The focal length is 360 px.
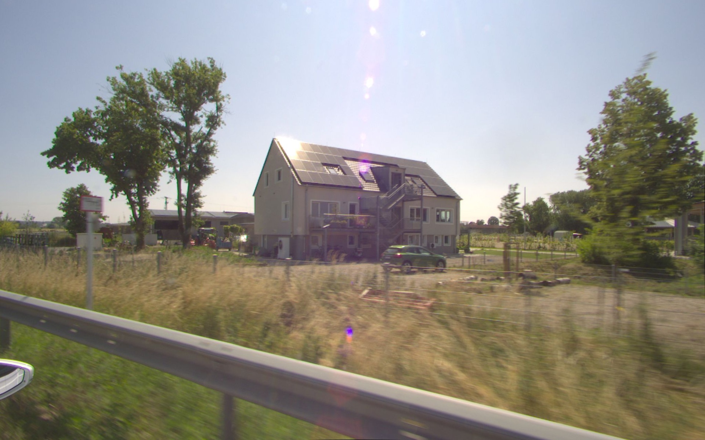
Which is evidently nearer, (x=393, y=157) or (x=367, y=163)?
(x=367, y=163)

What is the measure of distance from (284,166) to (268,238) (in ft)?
25.3

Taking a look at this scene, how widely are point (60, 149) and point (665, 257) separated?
50.5m

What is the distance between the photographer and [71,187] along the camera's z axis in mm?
54308

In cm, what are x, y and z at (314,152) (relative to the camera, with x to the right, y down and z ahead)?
(-366, -676, 3410)

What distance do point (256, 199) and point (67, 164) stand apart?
16294mm

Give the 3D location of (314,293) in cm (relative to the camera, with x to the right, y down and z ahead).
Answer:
(-88, 147, 827)

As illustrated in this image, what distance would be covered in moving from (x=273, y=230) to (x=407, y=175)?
50.7 feet

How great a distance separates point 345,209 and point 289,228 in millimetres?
5078

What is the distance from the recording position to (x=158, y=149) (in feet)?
121

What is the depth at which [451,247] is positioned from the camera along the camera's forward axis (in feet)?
129

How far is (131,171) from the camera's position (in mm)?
36150

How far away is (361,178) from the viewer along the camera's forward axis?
33.9 m

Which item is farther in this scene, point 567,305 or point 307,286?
point 567,305

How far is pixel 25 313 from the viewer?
12.9 ft

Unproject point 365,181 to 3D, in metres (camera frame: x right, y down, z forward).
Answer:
(1.17, -4.09, 33.81)

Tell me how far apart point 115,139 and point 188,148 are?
237 inches

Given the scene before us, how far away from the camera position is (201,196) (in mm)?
34517

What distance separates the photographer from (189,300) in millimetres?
7347

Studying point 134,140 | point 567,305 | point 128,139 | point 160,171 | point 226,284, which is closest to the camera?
point 226,284

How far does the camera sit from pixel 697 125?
27396 millimetres

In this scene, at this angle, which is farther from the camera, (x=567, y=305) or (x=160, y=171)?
(x=160, y=171)

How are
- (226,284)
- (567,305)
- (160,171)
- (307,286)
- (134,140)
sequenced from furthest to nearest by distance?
(160,171)
(134,140)
(567,305)
(307,286)
(226,284)
